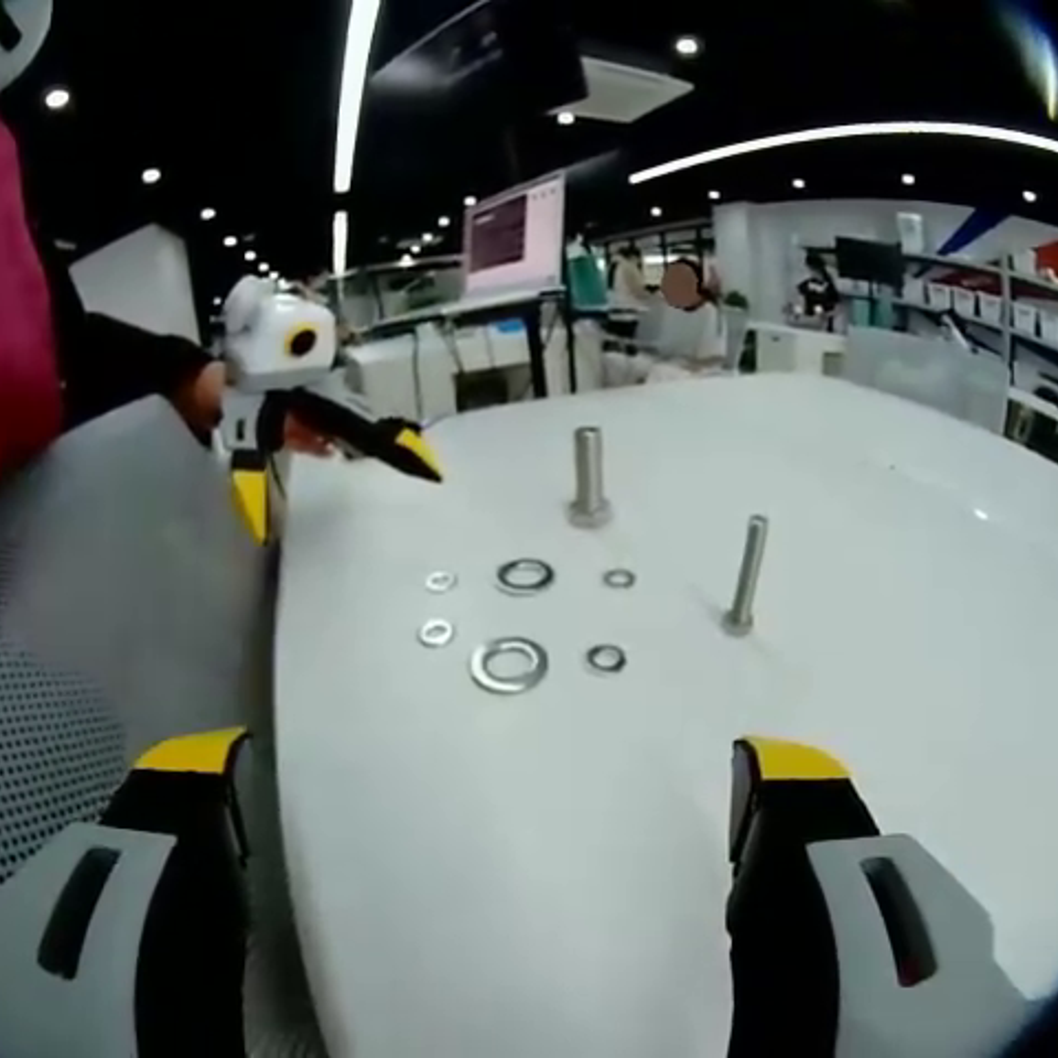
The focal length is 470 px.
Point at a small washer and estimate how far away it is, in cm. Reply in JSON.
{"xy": [527, 574], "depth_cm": 28.2}
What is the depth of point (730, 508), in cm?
32.6
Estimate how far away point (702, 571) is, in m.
0.258
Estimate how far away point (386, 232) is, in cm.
424.6
